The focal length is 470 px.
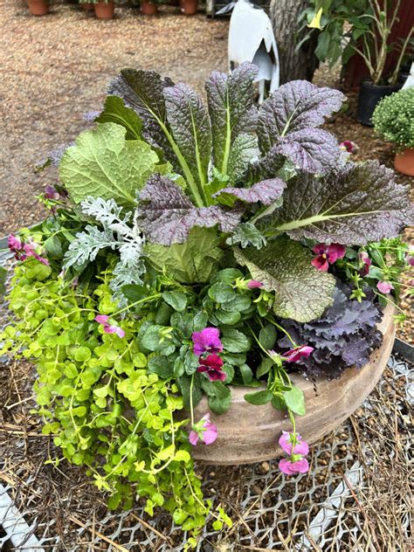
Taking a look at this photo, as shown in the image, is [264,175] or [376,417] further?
[376,417]

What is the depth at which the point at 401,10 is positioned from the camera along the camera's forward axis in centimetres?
295

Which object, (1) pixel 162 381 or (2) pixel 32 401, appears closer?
(1) pixel 162 381

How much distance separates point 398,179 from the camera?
248 centimetres

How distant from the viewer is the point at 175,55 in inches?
162

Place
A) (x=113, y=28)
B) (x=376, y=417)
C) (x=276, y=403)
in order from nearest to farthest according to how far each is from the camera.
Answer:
1. (x=276, y=403)
2. (x=376, y=417)
3. (x=113, y=28)

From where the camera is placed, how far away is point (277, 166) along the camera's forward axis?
88cm

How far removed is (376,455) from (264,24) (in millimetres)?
2210

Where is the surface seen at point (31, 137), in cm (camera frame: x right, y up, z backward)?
(-114, 90, -305)

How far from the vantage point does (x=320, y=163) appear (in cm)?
81

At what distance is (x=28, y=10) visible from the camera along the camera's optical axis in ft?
17.2

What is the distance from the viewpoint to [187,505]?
0.85 metres

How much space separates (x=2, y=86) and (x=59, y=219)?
3.30 m

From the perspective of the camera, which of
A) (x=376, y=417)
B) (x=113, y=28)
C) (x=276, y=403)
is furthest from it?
(x=113, y=28)

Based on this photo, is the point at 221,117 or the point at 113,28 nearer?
the point at 221,117

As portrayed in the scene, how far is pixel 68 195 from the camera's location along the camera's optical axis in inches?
42.3

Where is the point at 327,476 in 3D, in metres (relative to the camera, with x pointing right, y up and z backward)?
(0.29, -0.49, -1.13)

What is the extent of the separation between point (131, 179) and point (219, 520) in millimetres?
680

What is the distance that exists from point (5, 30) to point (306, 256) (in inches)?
200

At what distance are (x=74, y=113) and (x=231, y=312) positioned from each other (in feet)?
9.54

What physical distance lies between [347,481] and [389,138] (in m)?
1.79

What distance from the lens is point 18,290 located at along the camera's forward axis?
0.94 m

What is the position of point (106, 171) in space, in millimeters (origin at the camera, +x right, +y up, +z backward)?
(-192, 198, -891)
